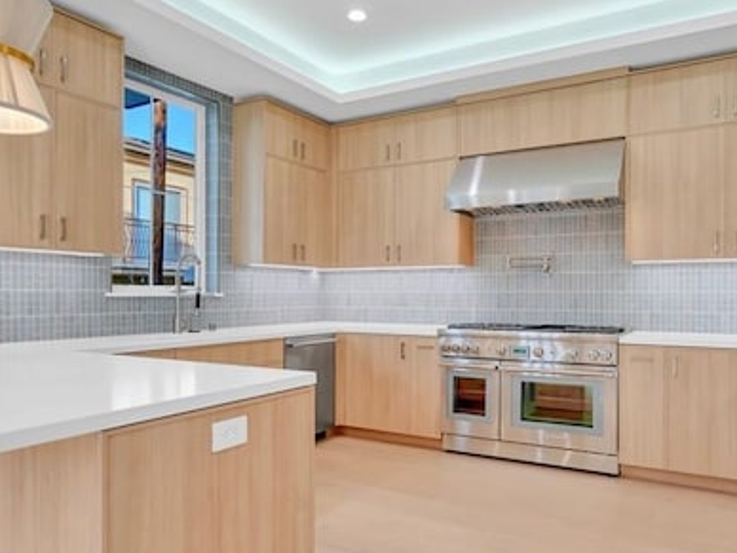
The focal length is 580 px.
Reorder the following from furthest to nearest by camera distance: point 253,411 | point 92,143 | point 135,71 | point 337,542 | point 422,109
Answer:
1. point 422,109
2. point 135,71
3. point 92,143
4. point 337,542
5. point 253,411

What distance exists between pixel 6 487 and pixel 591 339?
125 inches

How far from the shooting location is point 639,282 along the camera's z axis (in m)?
4.06

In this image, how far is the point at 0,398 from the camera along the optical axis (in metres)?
1.50

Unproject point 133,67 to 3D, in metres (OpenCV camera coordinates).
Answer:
(-1.52, -1.37, 3.91)

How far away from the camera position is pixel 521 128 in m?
4.22

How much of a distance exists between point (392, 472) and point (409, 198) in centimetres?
219

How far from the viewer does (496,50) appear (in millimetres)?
4090

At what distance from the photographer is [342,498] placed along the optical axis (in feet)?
10.8

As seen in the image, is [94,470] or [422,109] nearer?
[94,470]

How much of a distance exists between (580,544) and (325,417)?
7.83 ft

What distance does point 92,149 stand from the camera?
3.30m

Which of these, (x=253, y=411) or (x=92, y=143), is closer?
(x=253, y=411)

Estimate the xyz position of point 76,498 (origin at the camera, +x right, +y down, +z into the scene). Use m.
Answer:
(-0.68, 0.52, 1.39)

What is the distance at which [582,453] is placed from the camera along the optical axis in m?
3.68

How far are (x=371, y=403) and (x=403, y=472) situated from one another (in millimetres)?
857

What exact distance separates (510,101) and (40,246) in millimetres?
3205

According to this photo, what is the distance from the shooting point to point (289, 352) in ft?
13.7

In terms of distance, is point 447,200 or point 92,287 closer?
point 92,287

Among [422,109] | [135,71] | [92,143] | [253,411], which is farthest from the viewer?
[422,109]

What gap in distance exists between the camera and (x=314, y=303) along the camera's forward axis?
5.41 m

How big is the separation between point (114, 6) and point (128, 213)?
140 cm

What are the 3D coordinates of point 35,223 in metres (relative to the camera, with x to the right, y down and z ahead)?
(-1.68, -0.27, 3.05)
